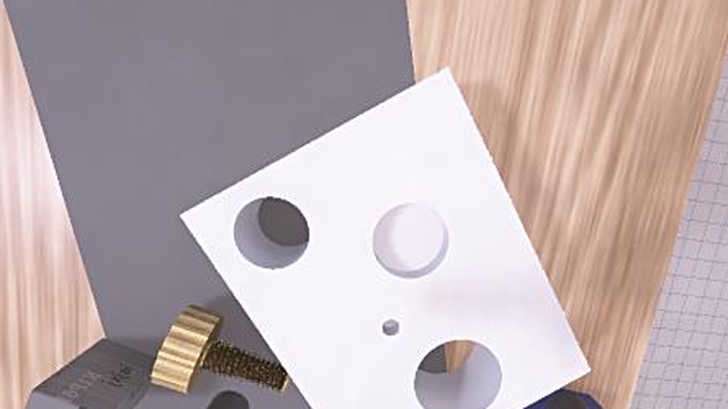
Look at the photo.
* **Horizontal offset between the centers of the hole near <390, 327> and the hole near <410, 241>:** 4.9 cm
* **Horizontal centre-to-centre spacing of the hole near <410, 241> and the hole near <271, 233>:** 7.1 cm
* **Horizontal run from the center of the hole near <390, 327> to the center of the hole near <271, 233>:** 8.0 cm
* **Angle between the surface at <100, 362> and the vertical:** 0 deg
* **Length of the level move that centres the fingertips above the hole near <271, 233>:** 6.5 cm
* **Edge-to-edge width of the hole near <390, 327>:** 1.0 cm
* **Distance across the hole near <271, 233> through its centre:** 3.8 cm
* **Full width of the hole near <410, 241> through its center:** 4.1 cm
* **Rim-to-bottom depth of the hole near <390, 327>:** 1.2 cm
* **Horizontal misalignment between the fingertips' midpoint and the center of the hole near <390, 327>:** 1.9 cm
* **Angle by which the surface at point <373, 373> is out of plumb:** 90 deg
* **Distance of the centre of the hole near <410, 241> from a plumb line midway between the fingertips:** 3.5 cm
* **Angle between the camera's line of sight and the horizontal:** 83 deg
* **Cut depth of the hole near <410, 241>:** 1.5 cm
